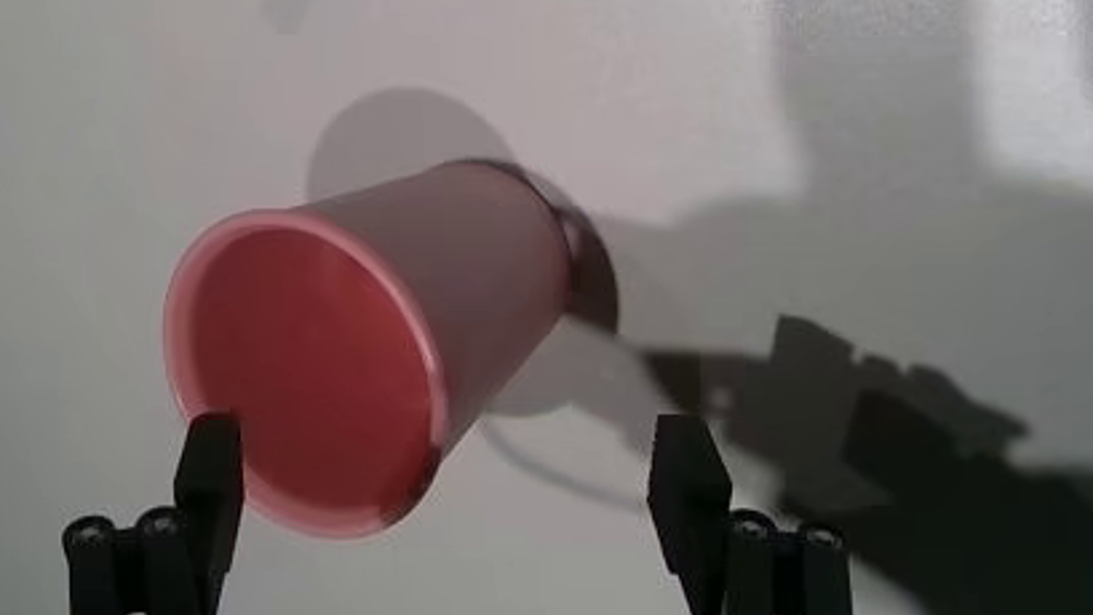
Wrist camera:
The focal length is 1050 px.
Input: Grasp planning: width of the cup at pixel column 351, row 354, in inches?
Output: 2.4
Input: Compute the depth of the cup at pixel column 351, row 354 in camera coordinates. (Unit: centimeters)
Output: 25.4
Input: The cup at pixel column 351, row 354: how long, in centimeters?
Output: 9.3
